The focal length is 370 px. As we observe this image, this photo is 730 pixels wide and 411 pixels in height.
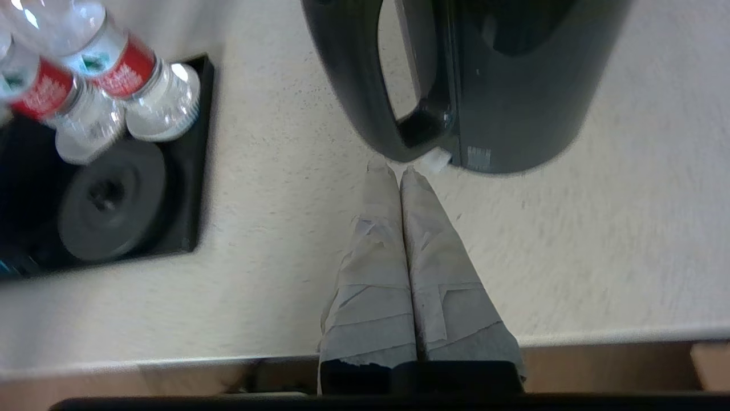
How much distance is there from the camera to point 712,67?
0.274 m

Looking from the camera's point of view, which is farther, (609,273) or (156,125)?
(156,125)

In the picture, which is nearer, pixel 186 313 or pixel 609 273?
pixel 609 273

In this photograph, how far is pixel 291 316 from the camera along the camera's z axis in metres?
0.308

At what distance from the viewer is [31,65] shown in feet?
1.198

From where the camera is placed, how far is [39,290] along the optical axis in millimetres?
403

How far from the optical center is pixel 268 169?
14.50 inches

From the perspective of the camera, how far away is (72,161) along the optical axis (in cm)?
44.1

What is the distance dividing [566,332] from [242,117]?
1.185 ft

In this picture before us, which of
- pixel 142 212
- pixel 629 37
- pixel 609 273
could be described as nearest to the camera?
pixel 609 273

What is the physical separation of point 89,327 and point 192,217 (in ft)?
0.505

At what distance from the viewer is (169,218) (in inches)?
14.86

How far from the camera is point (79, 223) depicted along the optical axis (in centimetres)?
38.9

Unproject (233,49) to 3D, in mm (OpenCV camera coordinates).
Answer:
(-159, -189, 447)

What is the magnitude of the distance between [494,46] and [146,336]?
0.374 metres

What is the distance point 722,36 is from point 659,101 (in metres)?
0.071

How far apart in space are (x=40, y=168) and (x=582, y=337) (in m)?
0.577

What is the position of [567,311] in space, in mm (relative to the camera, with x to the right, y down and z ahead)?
(140, 74, 248)

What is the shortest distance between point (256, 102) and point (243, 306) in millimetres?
218

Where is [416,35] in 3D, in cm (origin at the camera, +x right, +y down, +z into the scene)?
(3.0, -9.5, 20.6)

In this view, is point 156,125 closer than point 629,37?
No

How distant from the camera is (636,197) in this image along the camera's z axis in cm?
25.8

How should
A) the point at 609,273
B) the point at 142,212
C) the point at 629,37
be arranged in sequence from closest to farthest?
the point at 609,273
the point at 629,37
the point at 142,212
